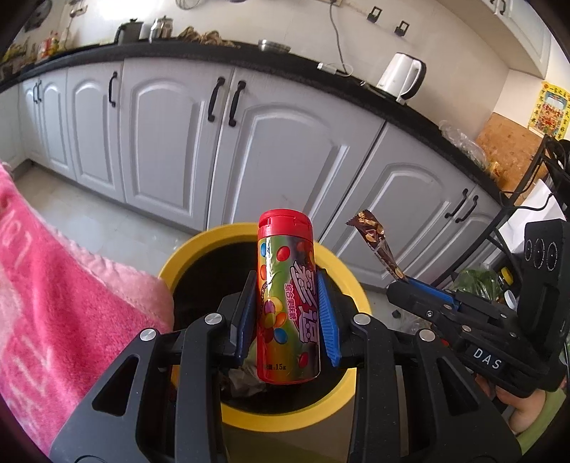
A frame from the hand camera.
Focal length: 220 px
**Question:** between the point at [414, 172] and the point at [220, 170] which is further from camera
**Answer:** My answer is the point at [220, 170].

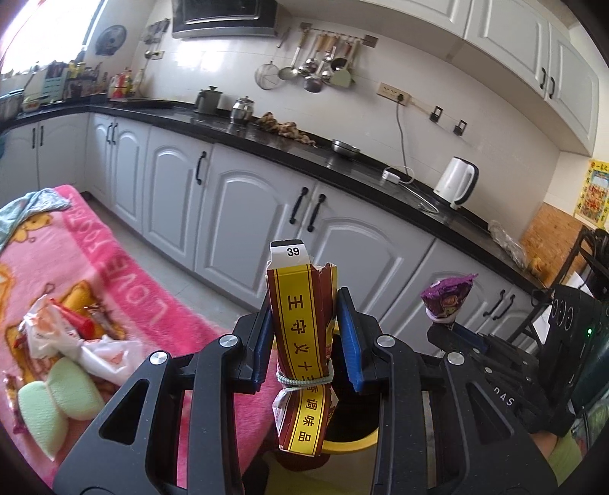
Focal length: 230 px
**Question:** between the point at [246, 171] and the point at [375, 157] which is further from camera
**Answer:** My answer is the point at [375, 157].

